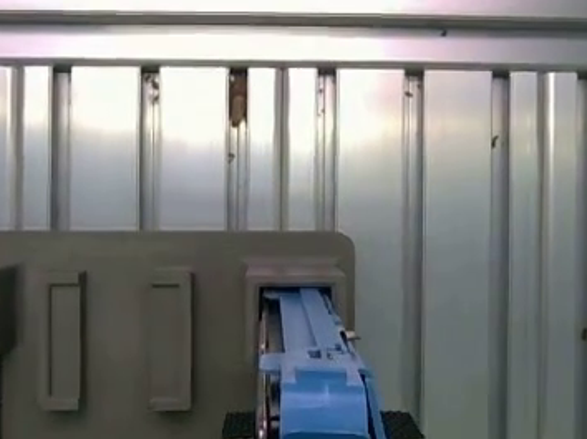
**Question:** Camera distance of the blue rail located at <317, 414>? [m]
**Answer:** Approx. 0.132m

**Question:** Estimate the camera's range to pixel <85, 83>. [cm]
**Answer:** Approx. 29.2cm

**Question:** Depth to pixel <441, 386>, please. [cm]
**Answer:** Approx. 30.5cm

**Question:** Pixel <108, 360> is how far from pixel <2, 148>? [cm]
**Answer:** Approx. 10.7cm

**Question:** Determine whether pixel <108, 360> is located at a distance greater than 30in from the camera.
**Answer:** No

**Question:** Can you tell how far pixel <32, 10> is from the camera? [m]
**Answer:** Approx. 0.289m

